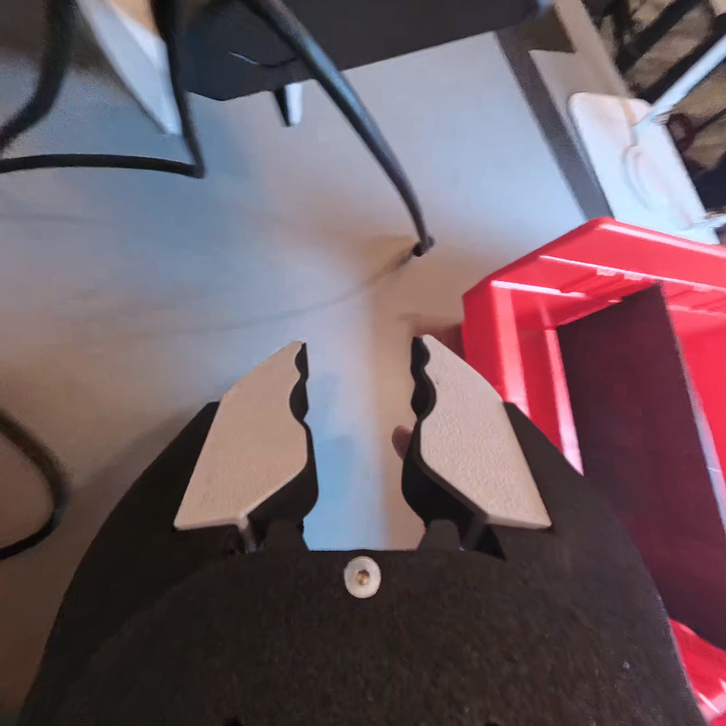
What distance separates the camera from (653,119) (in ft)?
1.144

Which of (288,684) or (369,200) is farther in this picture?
(369,200)

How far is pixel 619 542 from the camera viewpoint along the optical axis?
5.8 cm

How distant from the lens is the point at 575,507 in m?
0.064

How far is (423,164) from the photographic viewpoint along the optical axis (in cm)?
24.7

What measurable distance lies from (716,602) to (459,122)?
0.369m

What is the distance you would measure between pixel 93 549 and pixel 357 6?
0.458ft

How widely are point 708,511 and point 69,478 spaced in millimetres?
315

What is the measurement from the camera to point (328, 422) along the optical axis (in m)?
0.180

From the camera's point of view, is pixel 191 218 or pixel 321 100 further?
pixel 321 100

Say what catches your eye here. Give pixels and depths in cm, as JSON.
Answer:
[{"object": "red bin", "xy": [570, 275], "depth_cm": 17.0}]

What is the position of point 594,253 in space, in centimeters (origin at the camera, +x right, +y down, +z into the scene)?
(11.5, -5.4, 15.1)

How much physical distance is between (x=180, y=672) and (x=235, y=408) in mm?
58

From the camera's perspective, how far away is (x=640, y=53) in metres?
1.321

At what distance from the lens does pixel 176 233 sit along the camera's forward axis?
17.3 centimetres

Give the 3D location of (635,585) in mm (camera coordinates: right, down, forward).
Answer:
(46, 38, 52)

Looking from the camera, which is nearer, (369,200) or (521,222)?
(369,200)

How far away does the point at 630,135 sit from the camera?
1.180 feet
